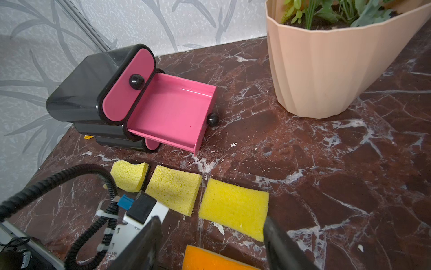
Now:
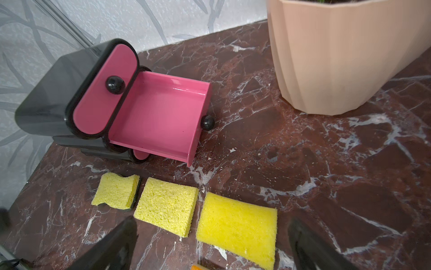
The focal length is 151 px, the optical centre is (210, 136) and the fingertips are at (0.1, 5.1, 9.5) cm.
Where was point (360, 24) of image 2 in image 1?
[332, 46]
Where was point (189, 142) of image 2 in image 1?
[196, 135]
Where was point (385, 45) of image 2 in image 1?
[351, 62]
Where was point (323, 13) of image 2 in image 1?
[306, 36]
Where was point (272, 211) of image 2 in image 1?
[265, 194]
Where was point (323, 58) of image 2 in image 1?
[308, 71]
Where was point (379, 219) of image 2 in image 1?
[353, 203]
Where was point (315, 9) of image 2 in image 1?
[301, 32]
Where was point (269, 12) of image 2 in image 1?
[268, 31]
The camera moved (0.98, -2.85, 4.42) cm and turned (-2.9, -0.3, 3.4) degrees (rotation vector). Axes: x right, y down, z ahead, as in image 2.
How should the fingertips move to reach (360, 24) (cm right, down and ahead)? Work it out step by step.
Same point in image 1: (332, 46)
Lens distortion: small
Corrected for the turn = (332, 46) rotated by (2.9, 0.3, -3.4) degrees = (331, 27)
Parallax in x = 331 - 360 = -29 px
Pixels from centre = 331 - 210 = 121 px
Depth = (focal length * move right - pixels from centre * move ahead) / parallax = (151 * 0.98 - 121 * 4.42) / (-29) = (147.98 - 534.82) / (-29) = -386.84 / (-29) = 13.3 cm
Right of the camera ~ 13.2 cm
Down from the camera ~ -9.2 cm
From the fingertips = (right, down, depth) - fingertips = (13.2, -9.2, 13.3) - (0.1, 5.1, 9.5) = (13.1, -14.3, 3.8) cm
Would the fingertips close on that exact spot? no
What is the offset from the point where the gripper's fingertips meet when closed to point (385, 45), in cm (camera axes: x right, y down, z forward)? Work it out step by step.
Same point in image 1: (351, 62)
Lens distortion: small
Corrected for the turn = (351, 62) rotated by (2.9, 0.3, -3.4) degrees = (351, 43)
Parallax in x = 351 - 385 = -34 px
Pixels from centre = 351 - 210 = 141 px
Depth = (focal length * move right - pixels from centre * move ahead) / parallax = (151 * 0.98 - 141 * 4.42) / (-34) = (147.98 - 623.22) / (-34) = -475.24 / (-34) = 14.0 cm
Right of the camera ~ 16.2 cm
Down from the camera ~ -7.8 cm
From the fingertips = (right, down, depth) - fingertips = (16.2, -7.8, 14.0) - (0.1, 5.1, 9.5) = (16.1, -12.9, 4.5) cm
Would the fingertips close on that exact spot? no
